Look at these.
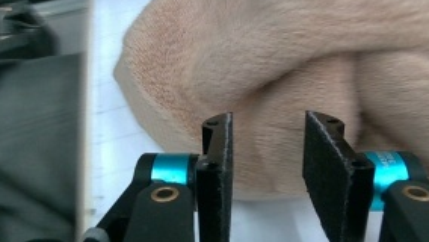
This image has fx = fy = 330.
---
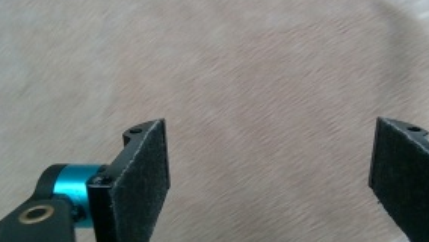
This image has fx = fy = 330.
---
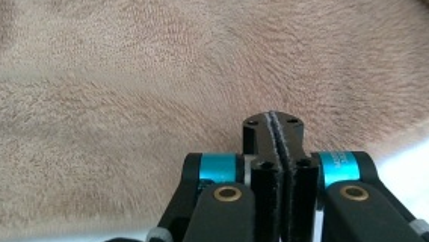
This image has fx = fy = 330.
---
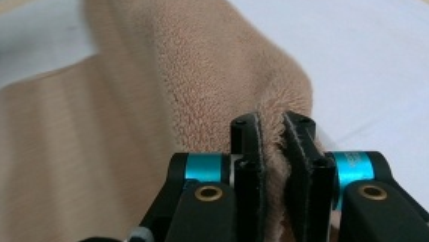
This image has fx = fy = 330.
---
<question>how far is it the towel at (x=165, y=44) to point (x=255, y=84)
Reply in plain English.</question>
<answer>Between the towel at (x=165, y=44) and point (x=255, y=84), the distance is 2.0 inches.</answer>
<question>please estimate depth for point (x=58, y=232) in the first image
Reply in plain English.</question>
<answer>The camera is separated from point (x=58, y=232) in the first image by 10.4 inches.</answer>
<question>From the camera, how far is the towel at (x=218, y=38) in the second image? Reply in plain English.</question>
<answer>The estimated depth of the towel at (x=218, y=38) in the second image from the camera is 9.2 inches.</answer>
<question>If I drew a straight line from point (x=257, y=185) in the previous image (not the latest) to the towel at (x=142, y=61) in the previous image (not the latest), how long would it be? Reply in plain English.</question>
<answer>The estimated distance from the towel at (x=142, y=61) in the previous image (not the latest) to point (x=257, y=185) in the previous image (not the latest) is 3.9 inches.</answer>
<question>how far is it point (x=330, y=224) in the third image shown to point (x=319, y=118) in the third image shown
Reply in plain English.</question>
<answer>The real-world distance between point (x=330, y=224) in the third image shown and point (x=319, y=118) in the third image shown is approximately 2.7 inches.</answer>
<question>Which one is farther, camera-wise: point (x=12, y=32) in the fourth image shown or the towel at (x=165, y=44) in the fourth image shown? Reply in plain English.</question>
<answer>Between point (x=12, y=32) in the fourth image shown and the towel at (x=165, y=44) in the fourth image shown, the one lying at greater depth is point (x=12, y=32) in the fourth image shown.</answer>
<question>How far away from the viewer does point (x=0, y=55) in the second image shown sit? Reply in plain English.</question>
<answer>From where the picture was taken, point (x=0, y=55) in the second image shown is about 9.6 inches away.</answer>
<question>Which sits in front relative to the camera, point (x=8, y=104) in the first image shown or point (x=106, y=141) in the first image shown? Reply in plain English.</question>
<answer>Of point (x=8, y=104) in the first image shown and point (x=106, y=141) in the first image shown, the lower depth value goes to point (x=106, y=141) in the first image shown.</answer>
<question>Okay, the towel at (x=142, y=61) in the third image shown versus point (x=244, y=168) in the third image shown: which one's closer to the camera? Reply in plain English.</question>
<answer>For the towel at (x=142, y=61) in the third image shown versus point (x=244, y=168) in the third image shown, closer to the camera is point (x=244, y=168) in the third image shown.</answer>
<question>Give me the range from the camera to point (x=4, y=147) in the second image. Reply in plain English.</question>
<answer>Point (x=4, y=147) in the second image is at a depth of 8.0 inches.</answer>
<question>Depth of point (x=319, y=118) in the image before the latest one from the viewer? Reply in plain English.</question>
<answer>Point (x=319, y=118) in the image before the latest one lies at roughly 5.2 inches from the camera.</answer>
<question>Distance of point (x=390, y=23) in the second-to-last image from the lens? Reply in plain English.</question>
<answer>Point (x=390, y=23) in the second-to-last image appears at a camera distance of 5.9 inches.</answer>
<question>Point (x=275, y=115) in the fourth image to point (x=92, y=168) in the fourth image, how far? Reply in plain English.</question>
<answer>The direct distance between point (x=275, y=115) in the fourth image and point (x=92, y=168) in the fourth image works out to 8.2 inches.</answer>
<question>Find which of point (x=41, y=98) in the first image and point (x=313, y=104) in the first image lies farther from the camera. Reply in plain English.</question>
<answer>Of point (x=41, y=98) in the first image and point (x=313, y=104) in the first image, the one with the larger depth is point (x=41, y=98) in the first image.</answer>
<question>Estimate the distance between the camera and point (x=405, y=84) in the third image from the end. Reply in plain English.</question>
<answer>The estimated depth of point (x=405, y=84) in the third image from the end from the camera is 7.9 inches.</answer>
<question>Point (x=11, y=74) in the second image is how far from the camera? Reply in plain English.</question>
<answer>The scene depth at point (x=11, y=74) in the second image is 9.2 inches.</answer>
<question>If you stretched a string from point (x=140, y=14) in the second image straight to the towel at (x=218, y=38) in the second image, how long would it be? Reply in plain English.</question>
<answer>The towel at (x=218, y=38) in the second image lies at a distance from point (x=140, y=14) in the second image of about 2.6 inches.</answer>
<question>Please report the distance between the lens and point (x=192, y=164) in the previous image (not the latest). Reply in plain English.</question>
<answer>The camera's distance to point (x=192, y=164) in the previous image (not the latest) comes out to 3.5 inches.</answer>
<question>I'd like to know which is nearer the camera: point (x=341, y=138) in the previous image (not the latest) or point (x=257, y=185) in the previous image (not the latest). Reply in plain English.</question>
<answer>Of point (x=341, y=138) in the previous image (not the latest) and point (x=257, y=185) in the previous image (not the latest), the camera is closer to point (x=257, y=185) in the previous image (not the latest).</answer>
